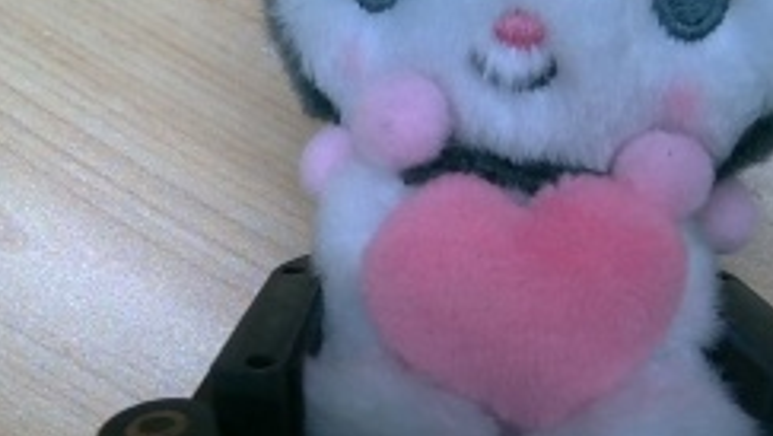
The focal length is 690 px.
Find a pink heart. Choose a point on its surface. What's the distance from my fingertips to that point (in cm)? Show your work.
Where the fingertips would meet: at (495, 323), depth ~ 11.2 cm
Pink heart: at (523, 294), depth ~ 6.2 cm
Ahead = object depth - fingertip depth = 6.2 - 11.2 = -5.0 cm
Right of the fingertips ~ -0.1 cm
Down from the fingertips ~ -0.6 cm
Straight-line distance = sqrt(ahead**2 + right**2 + down**2) = sqrt((-5.0)**2 + (-0.1)**2 + (-0.6)**2) = 5.0 cm
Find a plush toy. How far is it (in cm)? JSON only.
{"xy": [558, 55], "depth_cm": 6.1}
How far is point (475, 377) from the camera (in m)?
0.07
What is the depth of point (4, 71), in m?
0.12
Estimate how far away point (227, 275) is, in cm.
11.6
